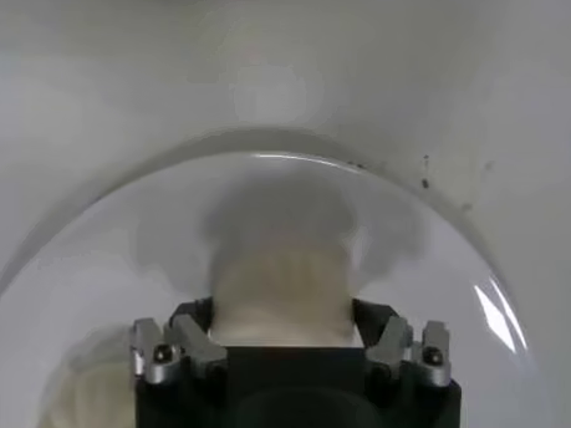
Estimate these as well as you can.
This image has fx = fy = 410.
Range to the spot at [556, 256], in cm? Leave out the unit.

27.9

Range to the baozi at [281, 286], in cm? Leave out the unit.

23.5

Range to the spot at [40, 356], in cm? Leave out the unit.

20.5

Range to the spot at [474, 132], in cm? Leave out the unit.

28.0

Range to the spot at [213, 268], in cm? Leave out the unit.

23.2

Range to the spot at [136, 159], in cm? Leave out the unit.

23.8

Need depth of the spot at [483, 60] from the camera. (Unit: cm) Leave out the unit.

28.9

